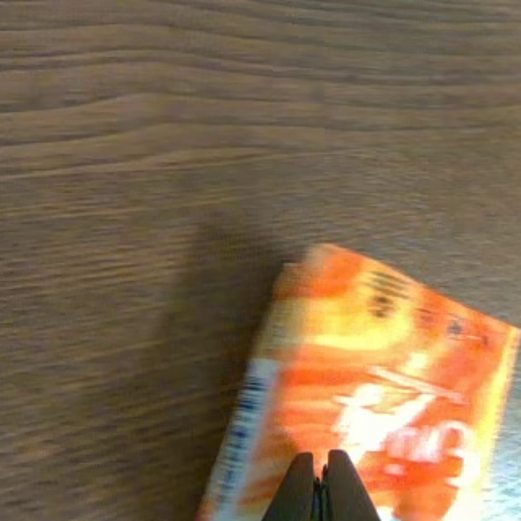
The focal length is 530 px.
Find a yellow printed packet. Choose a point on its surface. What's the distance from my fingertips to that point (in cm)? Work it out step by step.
Where the fingertips would meet: at (320, 479), depth ≈ 9.5 cm
Yellow printed packet: at (380, 372), depth ≈ 11.2 cm
Ahead = object depth - fingertip depth = 11.2 - 9.5 = 1.7 cm
Right of the fingertips ≈ 1.3 cm
Down from the fingertips ≈ -1.7 cm
Straight-line distance = √(ahead² + right² + down²) = √(1.7² + 1.3² + (-1.7)²) = 2.7 cm
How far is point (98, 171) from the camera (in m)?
0.117
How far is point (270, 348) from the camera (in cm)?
11.0
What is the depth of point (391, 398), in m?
0.112
